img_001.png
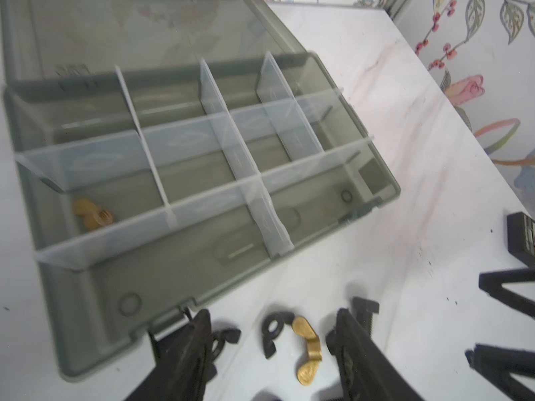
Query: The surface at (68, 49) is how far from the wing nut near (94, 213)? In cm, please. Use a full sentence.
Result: Taking depth into account, the wing nut near (94, 213) and the surface at (68, 49) are 17.5 centimeters apart.
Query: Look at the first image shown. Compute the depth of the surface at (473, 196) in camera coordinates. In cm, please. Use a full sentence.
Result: Looking through the camera, the surface at (473, 196) is about 34.3 centimeters away.
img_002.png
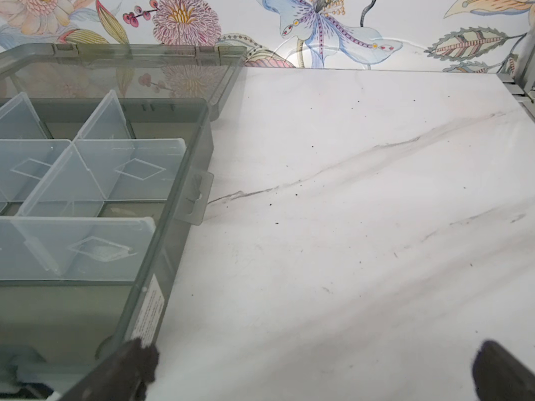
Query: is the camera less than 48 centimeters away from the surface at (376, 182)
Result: yes
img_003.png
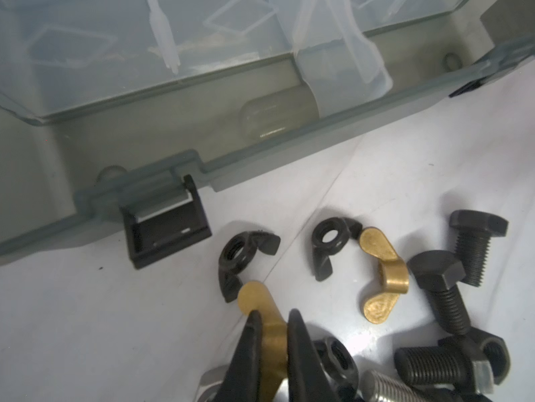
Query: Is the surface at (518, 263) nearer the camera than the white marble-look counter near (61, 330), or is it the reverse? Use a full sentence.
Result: Of the surface at (518, 263) and the white marble-look counter near (61, 330), nearest the camera position is the white marble-look counter near (61, 330).
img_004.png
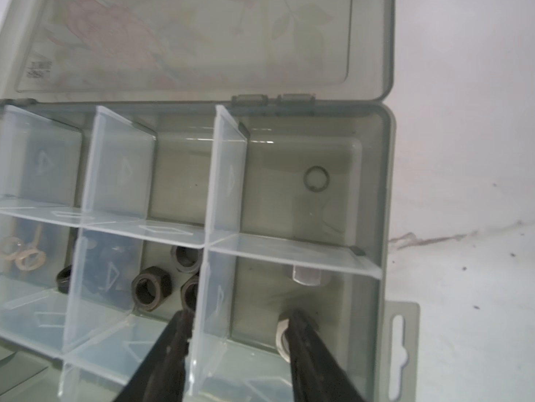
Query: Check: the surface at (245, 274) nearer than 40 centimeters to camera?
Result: yes
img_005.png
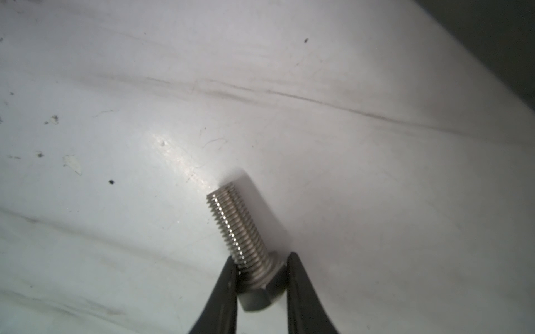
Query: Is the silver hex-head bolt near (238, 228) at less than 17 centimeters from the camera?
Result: yes
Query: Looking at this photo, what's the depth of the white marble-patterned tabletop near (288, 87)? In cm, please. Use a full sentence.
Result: The distance between the camera and the white marble-patterned tabletop near (288, 87) comes out to 8.4 centimeters.
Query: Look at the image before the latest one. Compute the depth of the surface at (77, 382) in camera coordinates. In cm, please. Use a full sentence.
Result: From where the picture was taken, the surface at (77, 382) is about 12.9 centimeters away.
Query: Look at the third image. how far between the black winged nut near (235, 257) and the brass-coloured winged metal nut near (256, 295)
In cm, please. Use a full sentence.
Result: The Euclidean distance from the black winged nut near (235, 257) to the brass-coloured winged metal nut near (256, 295) measures 1.9 centimeters.
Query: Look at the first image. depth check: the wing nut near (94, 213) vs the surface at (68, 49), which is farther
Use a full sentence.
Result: Checking the wing nut near (94, 213) against the surface at (68, 49), the farther from the camera turns out to be the surface at (68, 49).
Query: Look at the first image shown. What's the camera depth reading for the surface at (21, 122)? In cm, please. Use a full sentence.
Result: Relative to the camera, the surface at (21, 122) sits at a depth of 16.9 centimeters.
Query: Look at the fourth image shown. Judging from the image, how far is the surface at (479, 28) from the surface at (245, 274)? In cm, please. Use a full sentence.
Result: The surface at (245, 274) lies at a distance from the surface at (479, 28) of about 19.1 centimeters.
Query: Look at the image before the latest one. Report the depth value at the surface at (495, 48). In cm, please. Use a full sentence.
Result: The photo places the surface at (495, 48) at a depth of 14.8 centimeters.
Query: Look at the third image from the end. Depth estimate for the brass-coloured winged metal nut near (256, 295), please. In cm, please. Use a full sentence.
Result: The distance from the camera to the brass-coloured winged metal nut near (256, 295) is 10.0 centimeters.
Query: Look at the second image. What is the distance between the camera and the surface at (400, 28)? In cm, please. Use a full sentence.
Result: The surface at (400, 28) appears at a camera distance of 41.4 centimeters.
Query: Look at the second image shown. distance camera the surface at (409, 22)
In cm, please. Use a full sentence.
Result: The surface at (409, 22) has a depth from the camera of 40.7 centimeters.
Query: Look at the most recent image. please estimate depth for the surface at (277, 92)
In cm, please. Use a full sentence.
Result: The surface at (277, 92) sits 8.5 centimeters from the camera.
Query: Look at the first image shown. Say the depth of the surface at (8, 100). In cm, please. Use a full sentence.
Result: The distance between the camera and the surface at (8, 100) comes out to 16.6 centimeters.
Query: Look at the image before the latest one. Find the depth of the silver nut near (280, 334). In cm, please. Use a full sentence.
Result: The estimated depth of the silver nut near (280, 334) from the camera is 15.5 centimeters.
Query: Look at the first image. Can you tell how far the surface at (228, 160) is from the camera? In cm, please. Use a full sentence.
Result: The surface at (228, 160) appears at a camera distance of 24.3 centimeters.
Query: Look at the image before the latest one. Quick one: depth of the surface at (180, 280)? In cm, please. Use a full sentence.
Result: The surface at (180, 280) sits 16.9 centimeters from the camera.
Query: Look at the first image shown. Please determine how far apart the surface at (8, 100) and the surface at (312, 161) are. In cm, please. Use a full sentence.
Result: The Euclidean distance from the surface at (8, 100) to the surface at (312, 161) measures 23.7 centimeters.
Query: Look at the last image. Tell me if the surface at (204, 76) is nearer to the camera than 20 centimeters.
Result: yes
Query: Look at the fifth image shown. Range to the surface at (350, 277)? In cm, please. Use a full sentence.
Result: The distance between the lens and the surface at (350, 277) is 9.4 centimeters.
